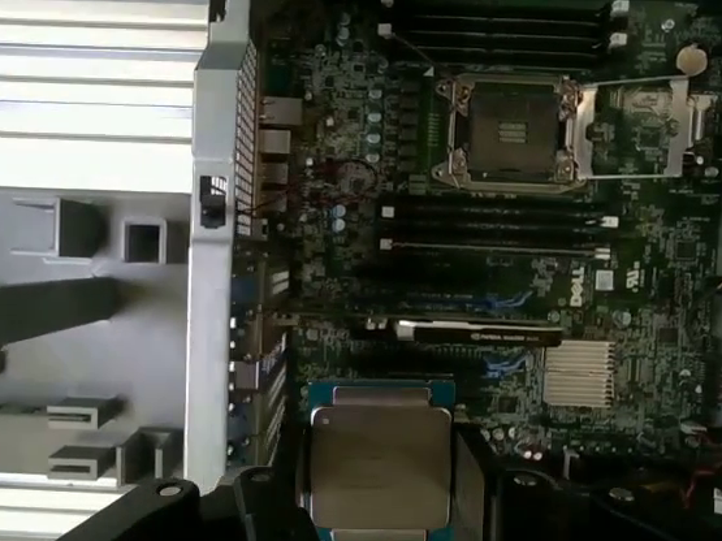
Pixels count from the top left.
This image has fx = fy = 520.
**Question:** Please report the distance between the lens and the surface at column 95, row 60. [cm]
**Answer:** The surface at column 95, row 60 sits 36.0 centimeters from the camera.

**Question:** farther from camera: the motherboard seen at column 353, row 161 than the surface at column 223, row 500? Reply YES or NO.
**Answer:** YES.

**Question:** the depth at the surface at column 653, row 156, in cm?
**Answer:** Measured from the camera, the surface at column 653, row 156 is 35.0 centimeters away.

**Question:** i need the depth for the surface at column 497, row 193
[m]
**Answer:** The surface at column 497, row 193 has a depth from the camera of 0.348 meters.

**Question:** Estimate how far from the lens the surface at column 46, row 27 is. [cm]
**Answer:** Seen from the camera, the surface at column 46, row 27 lies at a depth of 35.9 centimeters.

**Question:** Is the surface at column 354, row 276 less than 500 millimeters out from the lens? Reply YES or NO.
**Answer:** YES.

